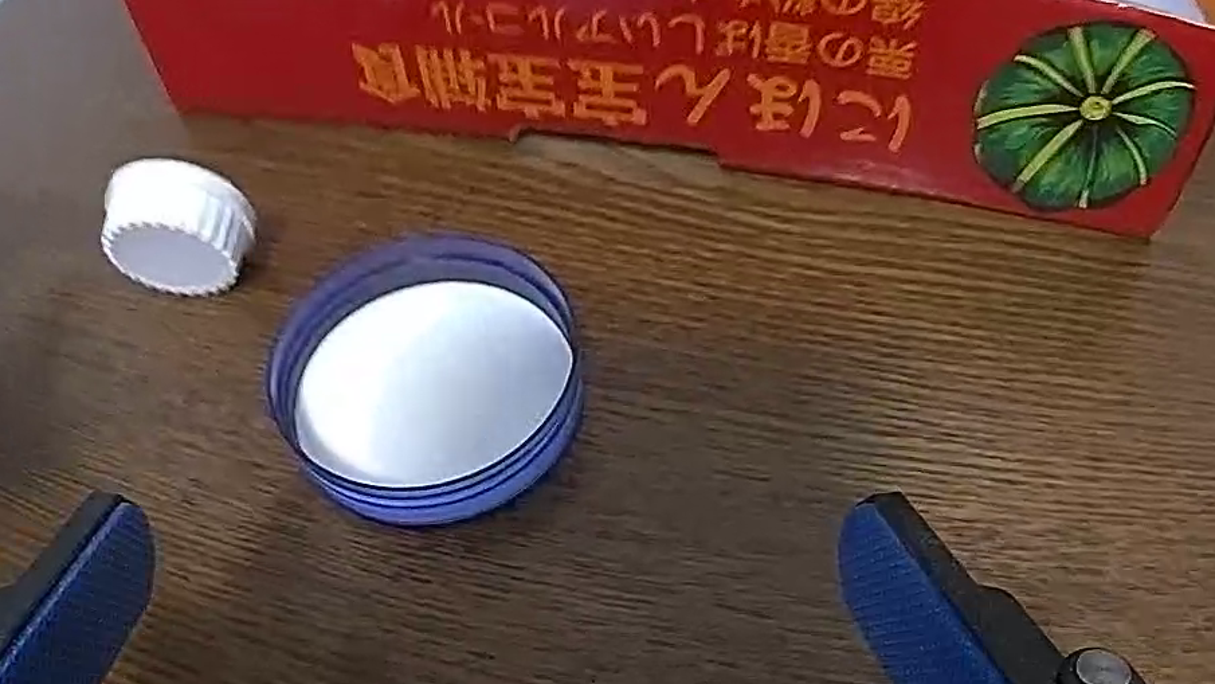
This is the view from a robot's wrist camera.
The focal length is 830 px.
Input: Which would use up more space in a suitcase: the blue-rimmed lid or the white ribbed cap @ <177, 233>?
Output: the blue-rimmed lid
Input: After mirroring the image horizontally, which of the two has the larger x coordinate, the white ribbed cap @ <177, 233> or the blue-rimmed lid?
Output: the white ribbed cap
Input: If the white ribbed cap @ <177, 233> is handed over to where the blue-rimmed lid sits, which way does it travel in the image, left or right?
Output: right
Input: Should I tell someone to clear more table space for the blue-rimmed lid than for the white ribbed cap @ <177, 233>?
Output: yes
